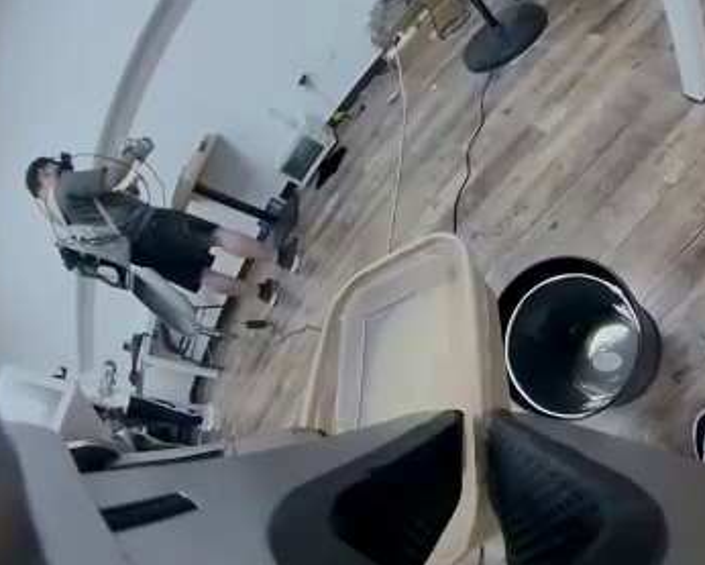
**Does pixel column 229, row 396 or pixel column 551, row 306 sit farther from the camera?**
pixel column 229, row 396

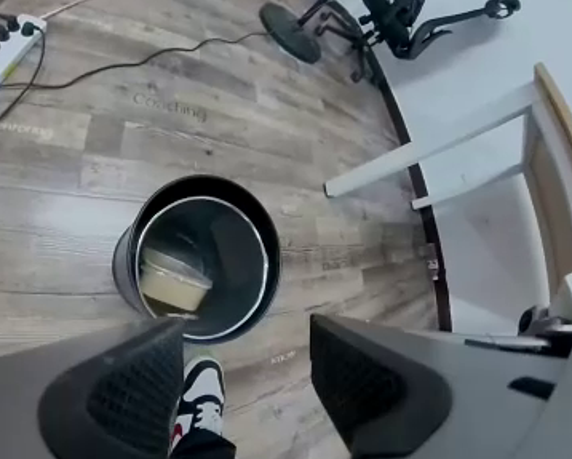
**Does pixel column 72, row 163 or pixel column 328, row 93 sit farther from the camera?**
pixel column 328, row 93

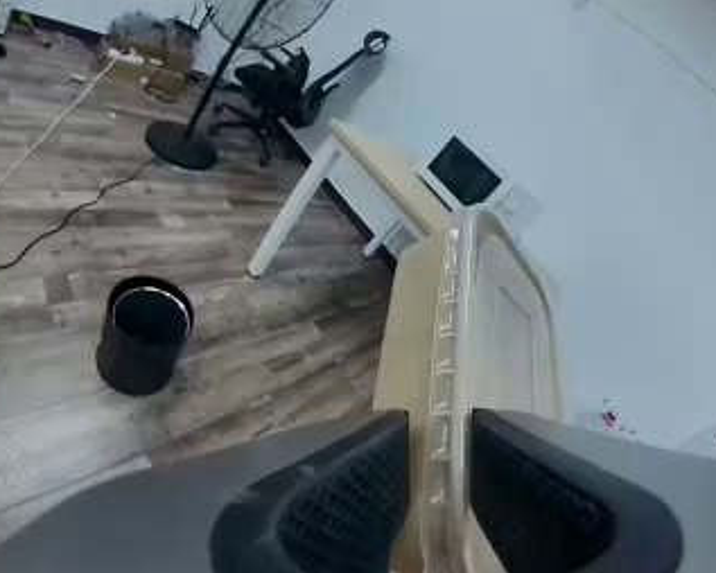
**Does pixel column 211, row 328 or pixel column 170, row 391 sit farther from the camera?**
pixel column 211, row 328

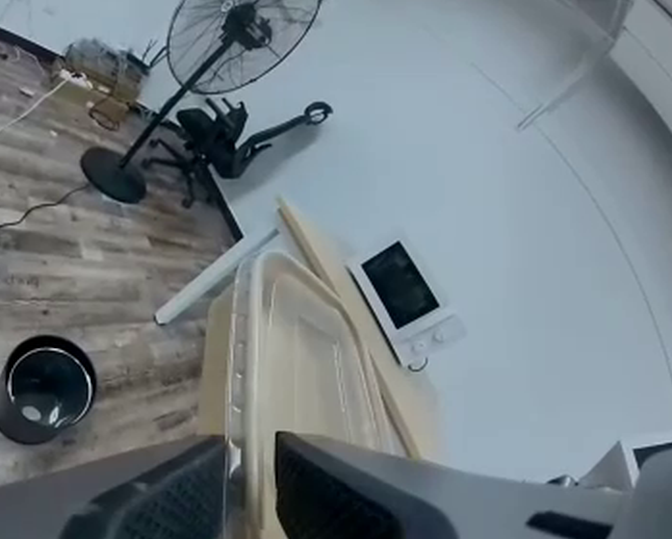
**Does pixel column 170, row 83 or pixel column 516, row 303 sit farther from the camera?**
pixel column 170, row 83

